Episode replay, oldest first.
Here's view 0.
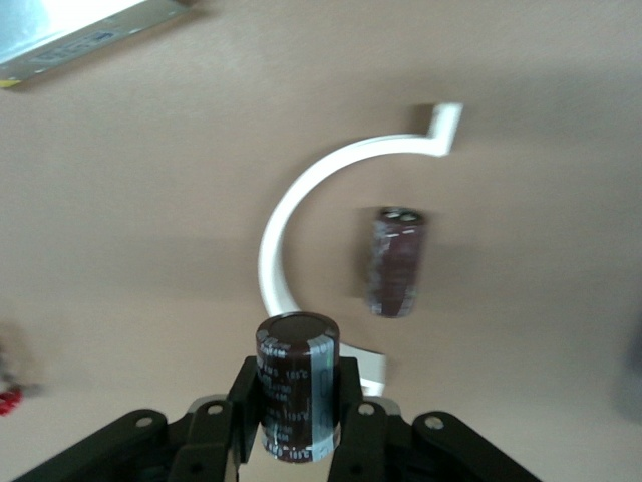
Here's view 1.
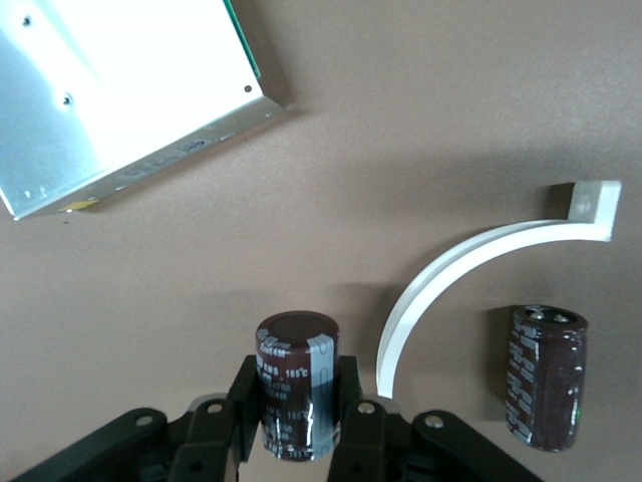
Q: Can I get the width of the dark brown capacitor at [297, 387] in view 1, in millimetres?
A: 25
